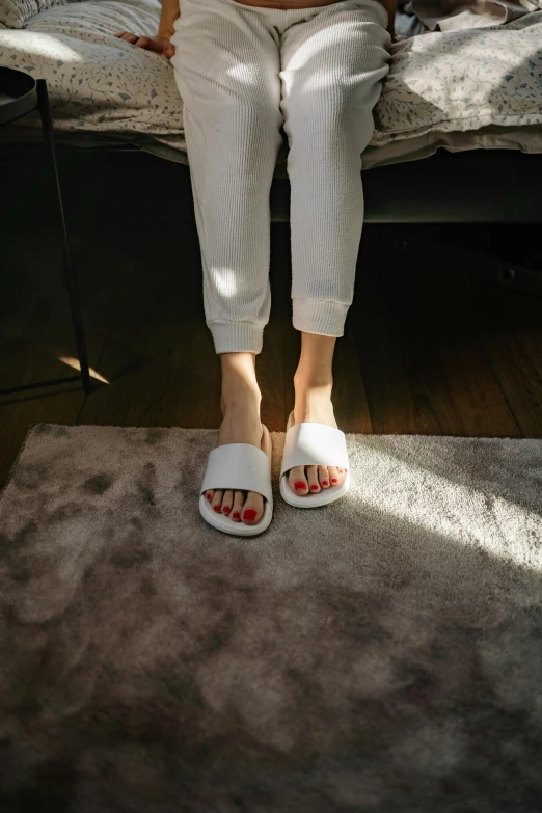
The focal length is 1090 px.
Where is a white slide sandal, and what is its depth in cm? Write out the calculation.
Location: (240, 479)
Endpoints: (229, 533), (262, 424)
Apparent size = √((262 − 229)² + (533 − 424)²) = 114 px
Physical size ≈ 16.8 cm
Distance from the camera = focal length × physical size / apparent size = 1090 × 16.8 / 114 = 160.6 cm
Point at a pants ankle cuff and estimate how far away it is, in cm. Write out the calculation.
Location: (237, 336)
Endpoints: (211, 333), (263, 339)
Apparent size = √((263 − 211)² + (339 − 333)²) = 52 px
Physical size ≈ 8.1 cm
Distance from the camera = focal length × physical size / apparent size = 1090 × 8.1 / 52 = 169.8 cm
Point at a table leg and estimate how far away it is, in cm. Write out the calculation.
Location: (65, 244)
Endpoints: (41, 79), (87, 390)
Apparent size = √((87 − 41)² + (390 − 79)²) = 314 px
Physical size ≈ 51.8 cm
Distance from the camera = focal length × physical size / apparent size = 1090 × 51.8 / 314 = 179.8 cm
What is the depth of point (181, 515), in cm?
161.1
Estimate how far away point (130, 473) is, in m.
1.689
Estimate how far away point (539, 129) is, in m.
1.801
